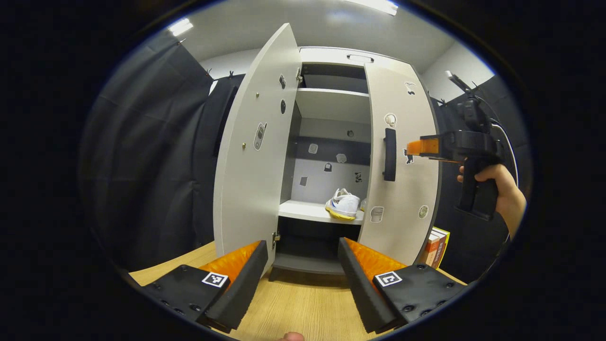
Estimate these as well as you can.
What's the camera's distance to the yellow sole at pixel <342, 216> (inches)? Round it. 14
Looking at this photo, would you say point <314, 178> is nearer to the camera than point <281, 94>? (yes/no) no
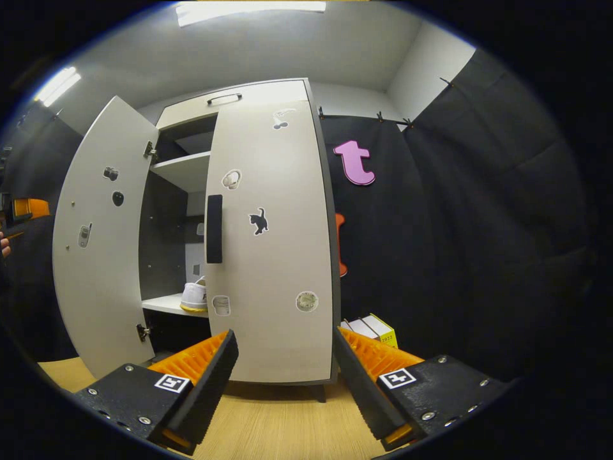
What's the camera's distance to the shoe cabinet at pixel <177, 166> (inches)? Round it. 19
Looking at this photo, would you say point <145, 296> is nearer to the camera than point <181, 264>? (yes/no) yes
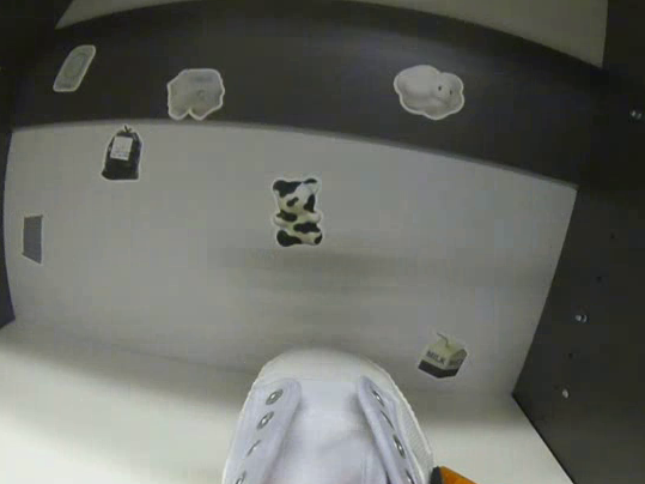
What's the camera's distance to point <183, 102> (inches)? Round it. 10
